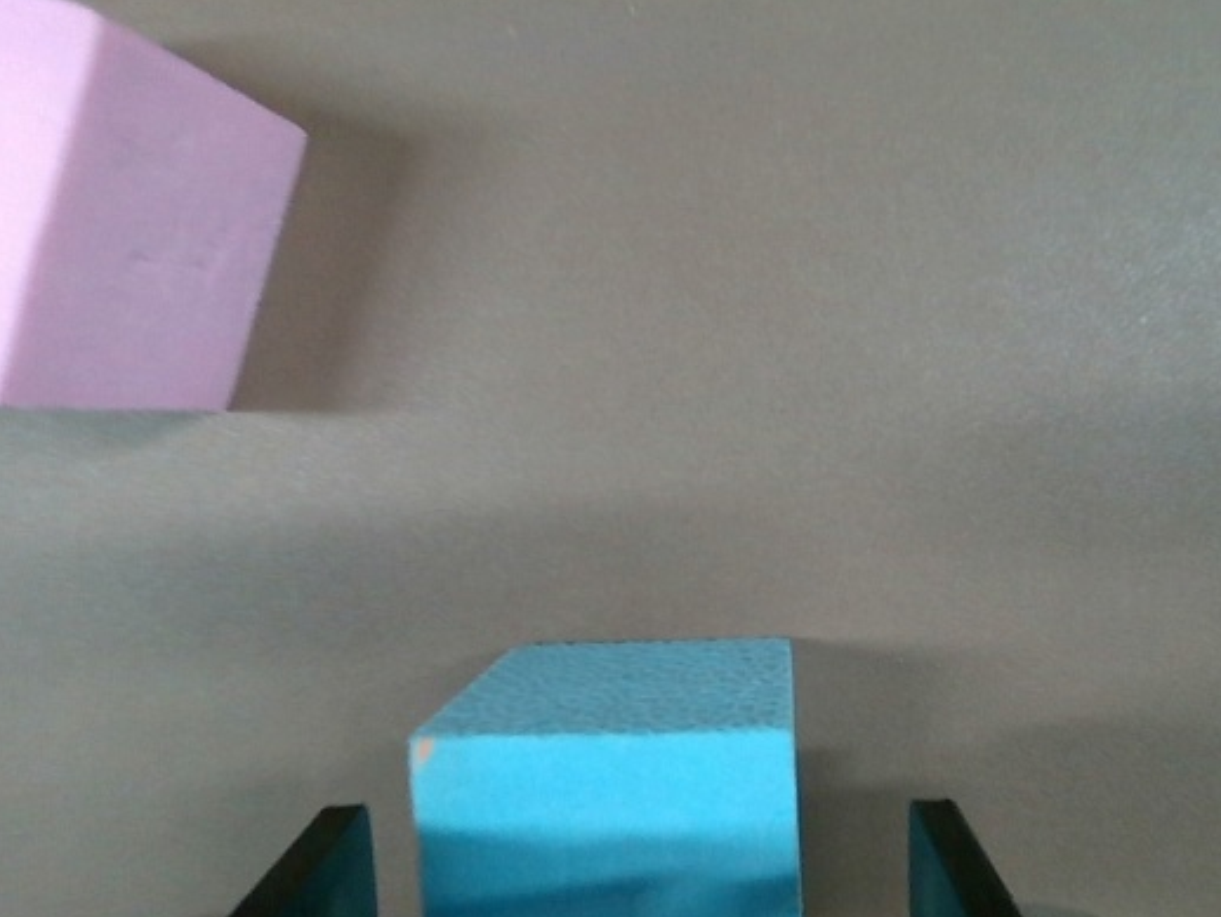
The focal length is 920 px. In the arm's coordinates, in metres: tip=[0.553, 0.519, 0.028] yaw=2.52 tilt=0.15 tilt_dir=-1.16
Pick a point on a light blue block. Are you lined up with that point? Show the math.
Light blue block: pixel (606, 833)
Spot straight below the gripper: (643, 814)
Offset right in the image ≈ 0.002 m
Offset up in the image ≈ 0.013 m (as if seen from straight overhead; perspective puts the point's pixel below the landing spot)
Image right, in the arm's axes = (cos(yaw), sin(yaw)) = (cos(2.52), sin(2.52)) = (-0.813, 0.582)
Image up, in the arm's axes = (-sin(yaw), cos(yaw)) = (-0.582, -0.813)
Move = offset right * image right + offset up * image up = 0.002 * (-0.813, 0.582) + 0.013 * (-0.582, -0.813) = (-0.009, -0.009) m
New position = tip + move = (0.553, 0.519) + (-0.009, -0.009) = (0.544, 0.510) m
Distance to move = sqrt((-0.009)^2 + (-0.009)^2) = 0.013 m
Lined up (within 0.02 m)? 0.013 < 0.02, so yes
